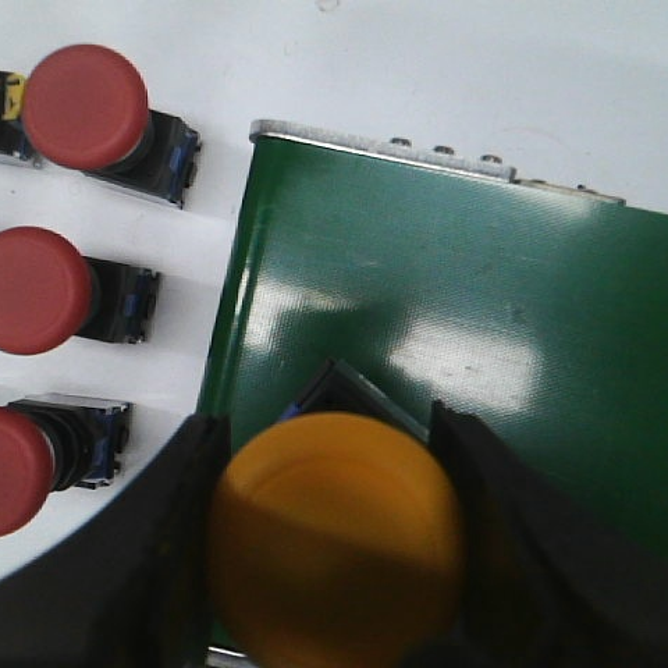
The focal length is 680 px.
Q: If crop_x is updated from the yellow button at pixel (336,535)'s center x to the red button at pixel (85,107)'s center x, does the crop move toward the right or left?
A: Left
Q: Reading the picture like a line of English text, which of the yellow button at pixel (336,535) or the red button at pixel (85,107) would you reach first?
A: The red button
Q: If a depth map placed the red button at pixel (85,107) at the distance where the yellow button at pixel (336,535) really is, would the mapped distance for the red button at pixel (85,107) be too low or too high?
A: Too low
